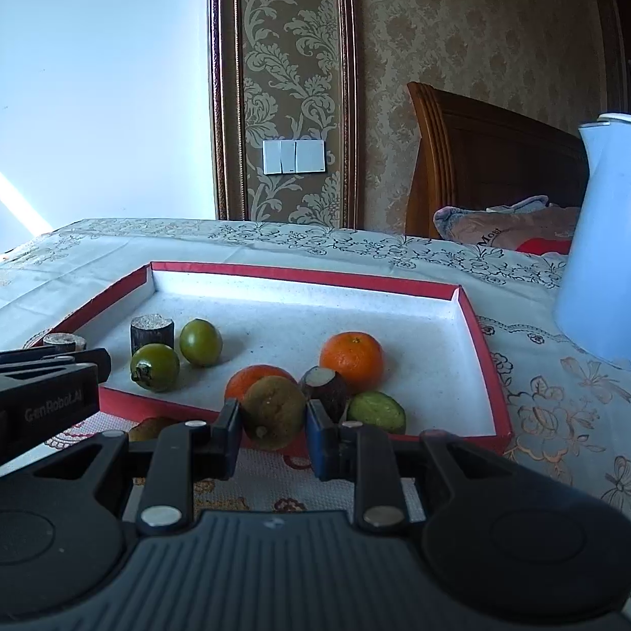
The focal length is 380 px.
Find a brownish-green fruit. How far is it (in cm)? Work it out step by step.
Location: (274, 408)
Edges: (268, 375), (282, 448)
Size in the image = sqrt((282 - 268)**2 + (448 - 375)**2) = 74 px
Real size ~ 2.8 cm
Distance from the camera = focal length * real size / size in the image = 380 * 2.8 / 74 = 14.4 cm
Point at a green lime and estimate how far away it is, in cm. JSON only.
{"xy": [377, 410], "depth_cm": 19.0}
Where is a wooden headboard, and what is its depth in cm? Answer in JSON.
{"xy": [488, 160], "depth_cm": 108.8}
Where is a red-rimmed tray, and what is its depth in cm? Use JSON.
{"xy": [483, 349], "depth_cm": 23.0}
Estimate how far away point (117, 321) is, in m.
0.338
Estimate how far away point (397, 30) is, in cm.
89.9
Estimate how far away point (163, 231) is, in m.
0.631
